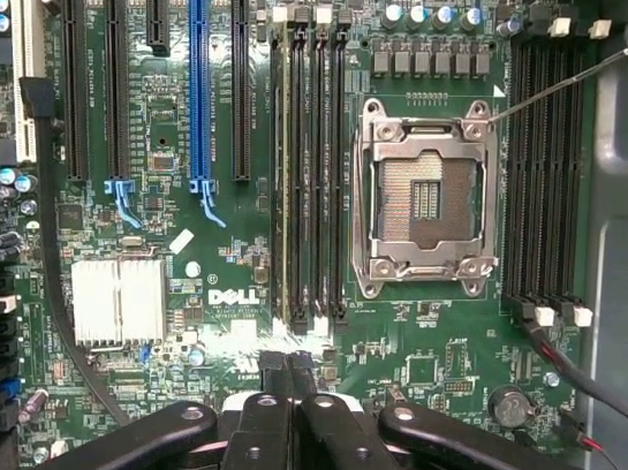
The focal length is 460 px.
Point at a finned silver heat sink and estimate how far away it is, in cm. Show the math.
Location: (120, 300)
Edge pixels: (74, 303), (165, 299)
Size in pixels = √((165 - 74)² + (303 - 299)²) = 91 px
True size ≈ 4.5 cm
Depth = focal length × true size / size in pixels = 460 × 4.5 / 91 = 22.7 cm
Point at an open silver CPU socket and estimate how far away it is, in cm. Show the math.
Location: (422, 201)
Edge pixels: (423, 280), (425, 117)
Size in pixels = √((425 - 423)² + (280 - 117)²) = 163 px
True size ≈ 8.4 cm
Depth = focal length × true size / size in pixels = 460 × 8.4 / 163 = 23.7 cm
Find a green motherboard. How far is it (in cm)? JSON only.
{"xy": [227, 247], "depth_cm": 23.5}
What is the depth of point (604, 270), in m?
0.236
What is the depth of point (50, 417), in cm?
23.9
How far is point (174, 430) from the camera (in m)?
0.093
